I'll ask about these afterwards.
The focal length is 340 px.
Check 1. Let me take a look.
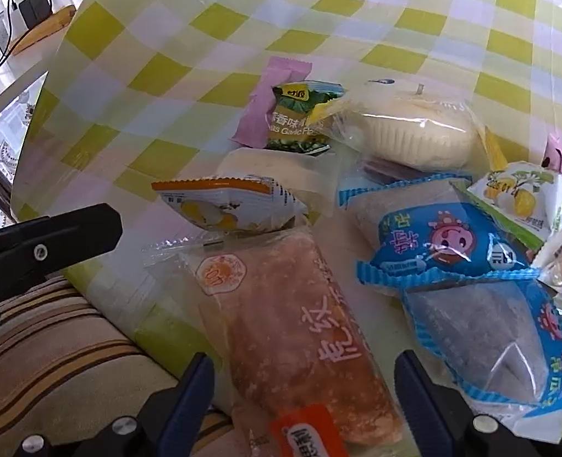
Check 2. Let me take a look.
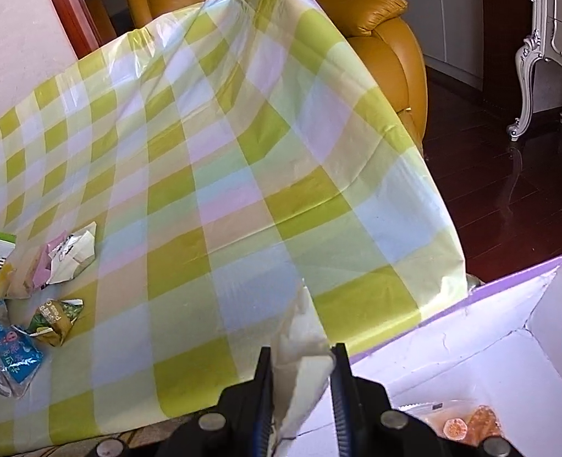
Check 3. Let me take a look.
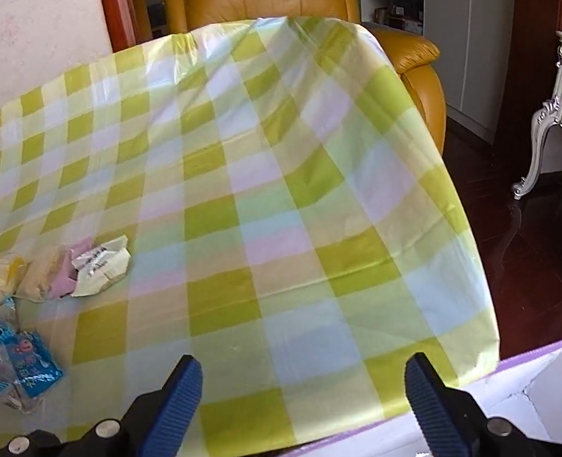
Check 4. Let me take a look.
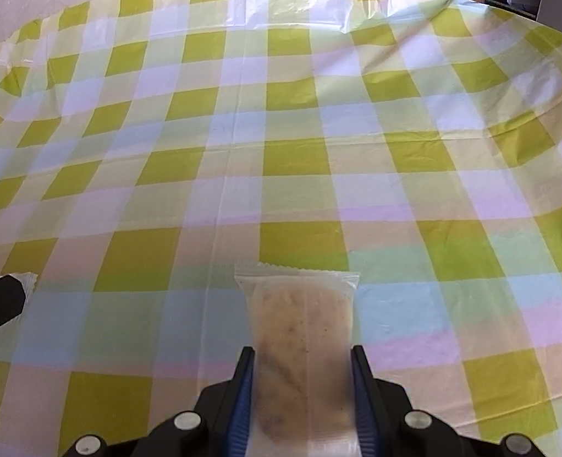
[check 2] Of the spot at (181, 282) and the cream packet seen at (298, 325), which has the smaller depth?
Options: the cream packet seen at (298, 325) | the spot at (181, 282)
the cream packet seen at (298, 325)
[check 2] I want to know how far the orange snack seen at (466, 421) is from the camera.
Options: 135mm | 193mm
193mm
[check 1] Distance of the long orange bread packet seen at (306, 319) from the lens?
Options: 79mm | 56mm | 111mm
111mm
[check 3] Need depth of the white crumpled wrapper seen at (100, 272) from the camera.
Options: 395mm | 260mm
260mm
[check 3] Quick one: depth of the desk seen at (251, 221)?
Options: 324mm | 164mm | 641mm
324mm
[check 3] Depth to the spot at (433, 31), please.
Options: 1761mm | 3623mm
1761mm
